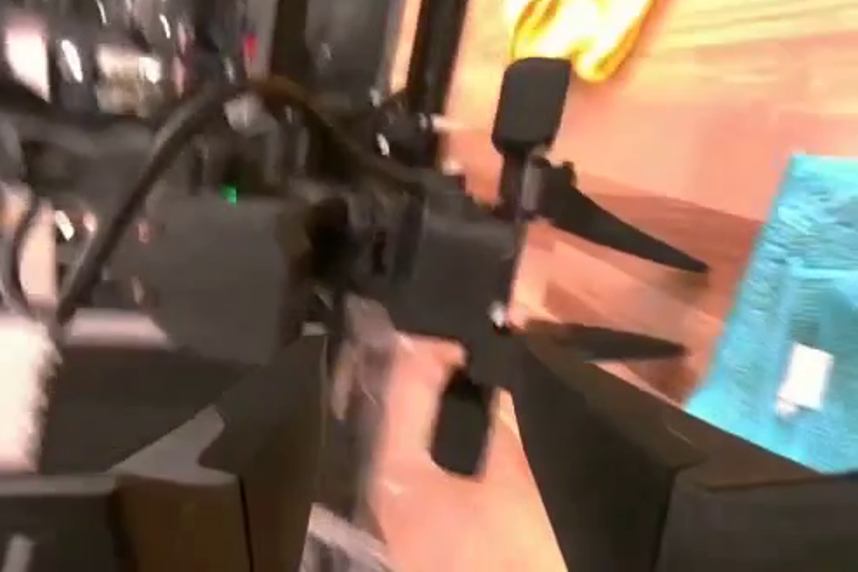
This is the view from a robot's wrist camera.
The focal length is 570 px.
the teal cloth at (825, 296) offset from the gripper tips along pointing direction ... 8 centimetres
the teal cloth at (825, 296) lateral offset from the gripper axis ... Right: 15 centimetres
